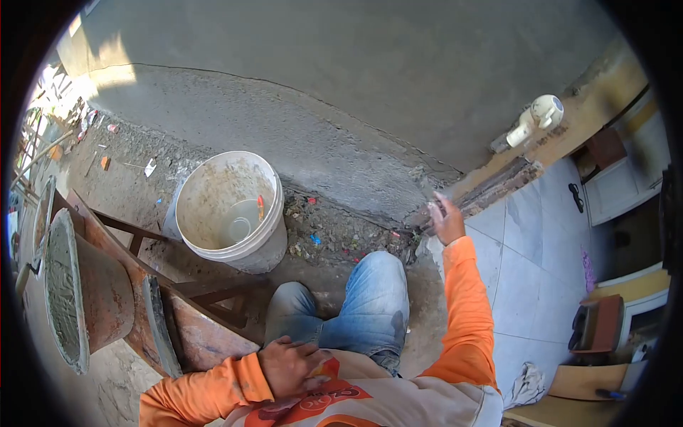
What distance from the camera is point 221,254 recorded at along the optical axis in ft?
1.47

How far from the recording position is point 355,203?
2.682 ft

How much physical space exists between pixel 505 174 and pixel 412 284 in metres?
0.48

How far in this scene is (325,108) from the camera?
42.5 cm

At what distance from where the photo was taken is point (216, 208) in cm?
68.4

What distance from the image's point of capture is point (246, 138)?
0.66m

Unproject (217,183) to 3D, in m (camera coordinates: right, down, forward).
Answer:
(-0.416, -0.117, 0.619)

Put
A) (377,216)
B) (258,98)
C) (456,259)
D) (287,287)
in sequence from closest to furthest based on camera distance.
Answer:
(456,259)
(258,98)
(287,287)
(377,216)

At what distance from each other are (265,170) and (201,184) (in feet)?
0.72

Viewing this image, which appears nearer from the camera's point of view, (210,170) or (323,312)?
(210,170)

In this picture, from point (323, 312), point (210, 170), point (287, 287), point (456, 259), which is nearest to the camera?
point (456, 259)

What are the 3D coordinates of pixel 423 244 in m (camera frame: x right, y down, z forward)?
(0.295, 0.096, 0.784)

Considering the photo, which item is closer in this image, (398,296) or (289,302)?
(398,296)

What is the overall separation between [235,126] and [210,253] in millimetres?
412

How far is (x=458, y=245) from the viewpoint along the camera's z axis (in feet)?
1.25

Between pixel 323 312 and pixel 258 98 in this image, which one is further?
pixel 323 312

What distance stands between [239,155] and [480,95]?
615mm

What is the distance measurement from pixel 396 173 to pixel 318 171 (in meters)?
0.27

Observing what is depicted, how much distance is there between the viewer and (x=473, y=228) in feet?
2.71

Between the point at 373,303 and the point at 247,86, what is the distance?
0.60m

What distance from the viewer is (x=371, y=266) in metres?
0.56

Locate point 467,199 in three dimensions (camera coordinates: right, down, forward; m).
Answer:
(0.329, -0.055, 0.518)

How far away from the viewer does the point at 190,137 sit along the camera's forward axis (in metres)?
0.78
